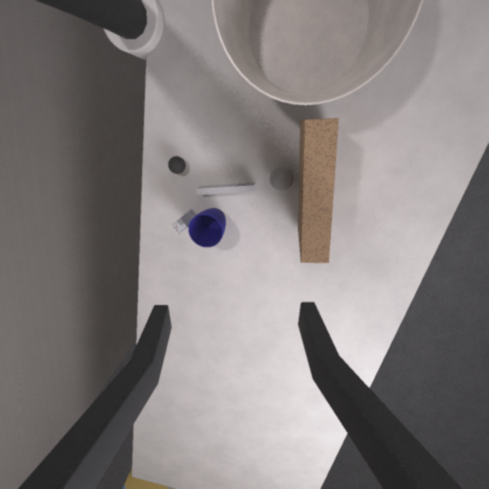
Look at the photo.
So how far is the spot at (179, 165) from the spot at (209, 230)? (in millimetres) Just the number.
127
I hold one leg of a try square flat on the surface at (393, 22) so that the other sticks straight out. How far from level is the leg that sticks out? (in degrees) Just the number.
9
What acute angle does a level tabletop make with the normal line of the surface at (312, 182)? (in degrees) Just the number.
90
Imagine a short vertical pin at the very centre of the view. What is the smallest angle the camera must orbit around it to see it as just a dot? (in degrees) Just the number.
24
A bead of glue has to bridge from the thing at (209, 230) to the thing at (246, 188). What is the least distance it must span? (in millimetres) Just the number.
25
